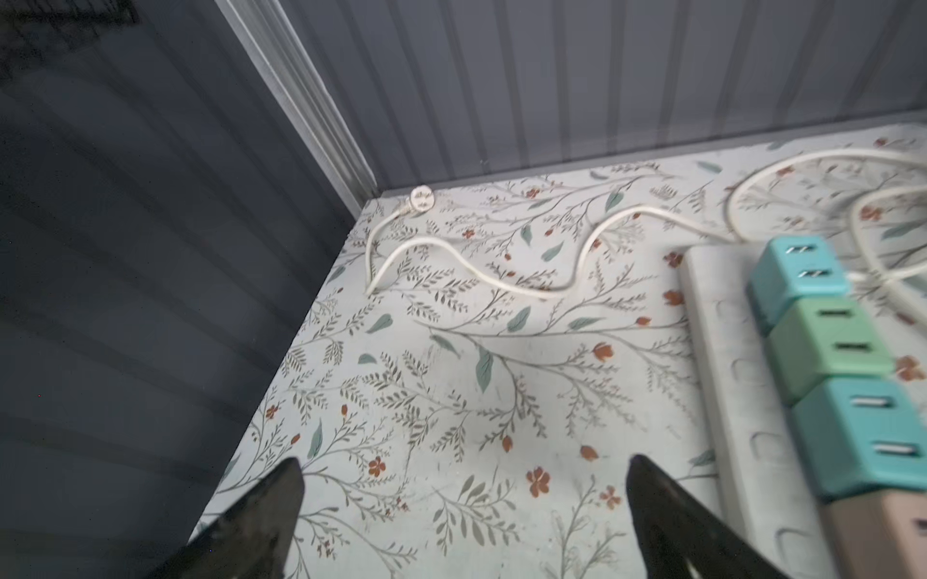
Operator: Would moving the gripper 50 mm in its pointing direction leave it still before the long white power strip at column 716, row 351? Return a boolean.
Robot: True
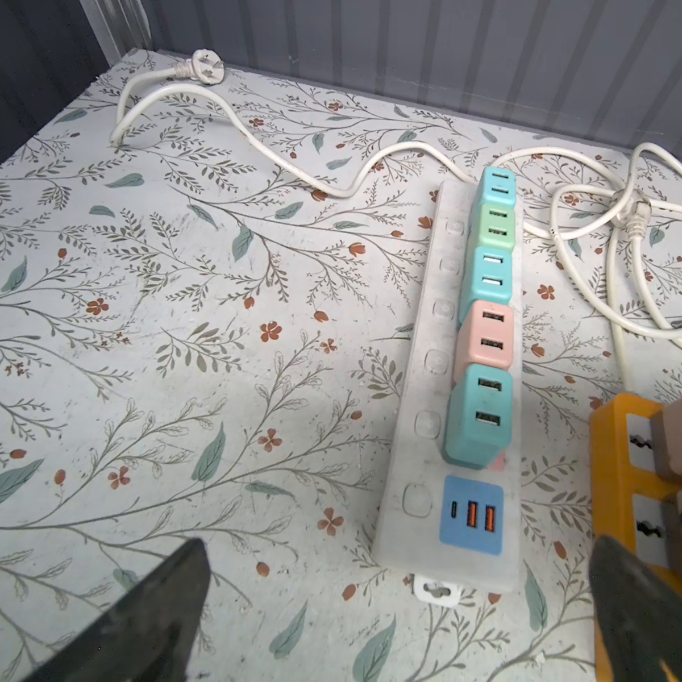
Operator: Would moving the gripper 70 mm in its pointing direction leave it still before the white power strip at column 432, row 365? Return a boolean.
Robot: True
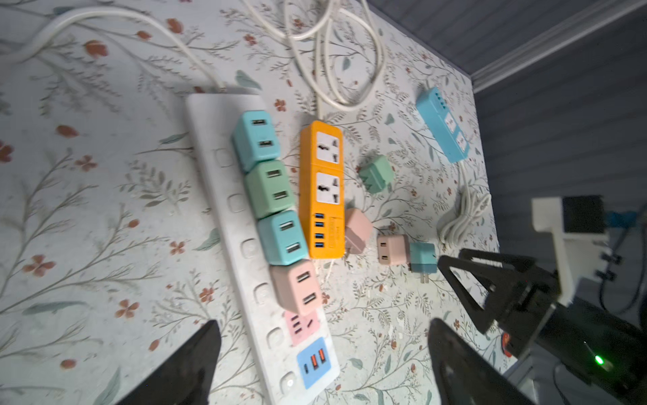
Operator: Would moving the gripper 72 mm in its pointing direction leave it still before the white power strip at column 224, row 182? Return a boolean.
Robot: True
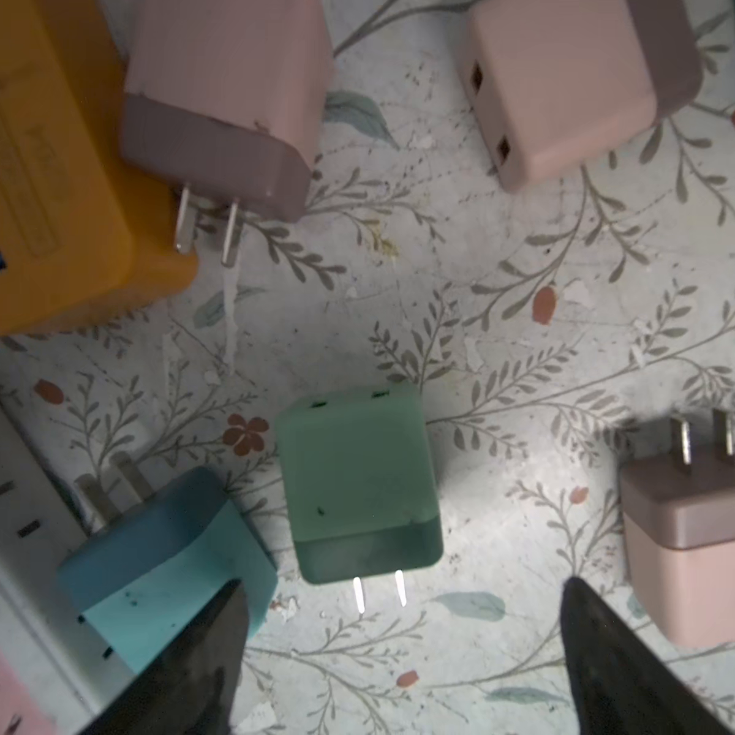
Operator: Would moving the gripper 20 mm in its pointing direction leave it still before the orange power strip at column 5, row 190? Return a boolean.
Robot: True
